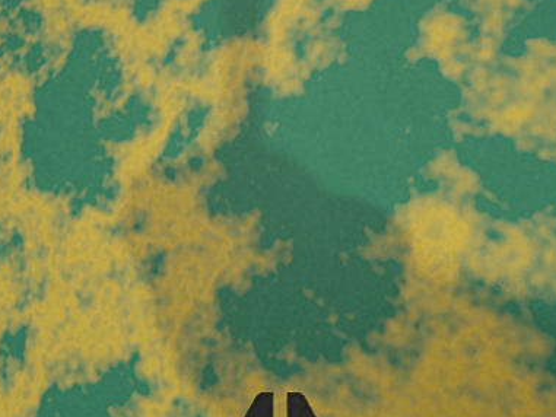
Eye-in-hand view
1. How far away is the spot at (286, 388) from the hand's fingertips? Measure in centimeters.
9.6
